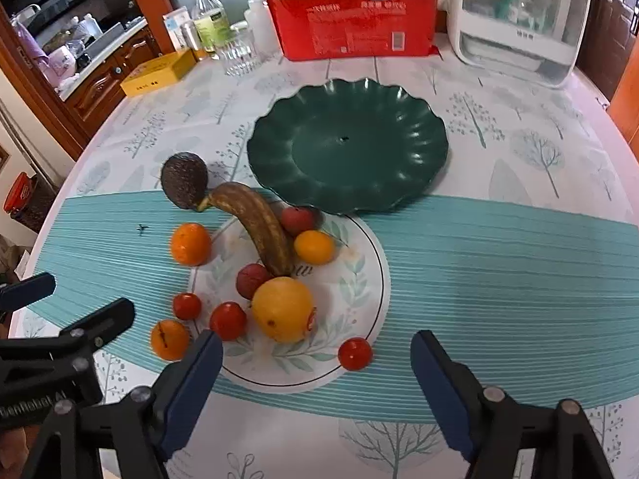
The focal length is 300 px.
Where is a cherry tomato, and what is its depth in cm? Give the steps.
Pixel: (355, 353)
Opposite edges: (341, 365), (368, 343)
Size in pixels = sqrt((368 - 341)^2 + (365 - 343)^2) = 35 px
Real size ≈ 2.8 cm
Depth = focal length * real size / size in pixels = 300 * 2.8 / 35 = 24.0 cm
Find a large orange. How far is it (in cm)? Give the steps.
Pixel: (283, 308)
Opposite edges: (273, 340), (290, 278)
Size in pixels = sqrt((290 - 273)^2 + (340 - 278)^2) = 64 px
Real size ≈ 5.2 cm
Depth = focal length * real size / size in pixels = 300 * 5.2 / 64 = 24.4 cm
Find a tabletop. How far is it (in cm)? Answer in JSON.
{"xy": [509, 259], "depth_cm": 25.7}
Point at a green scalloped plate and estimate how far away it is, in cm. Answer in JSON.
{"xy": [350, 147], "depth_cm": 34.3}
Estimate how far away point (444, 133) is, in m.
0.310
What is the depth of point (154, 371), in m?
0.258
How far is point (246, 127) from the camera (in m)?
0.404
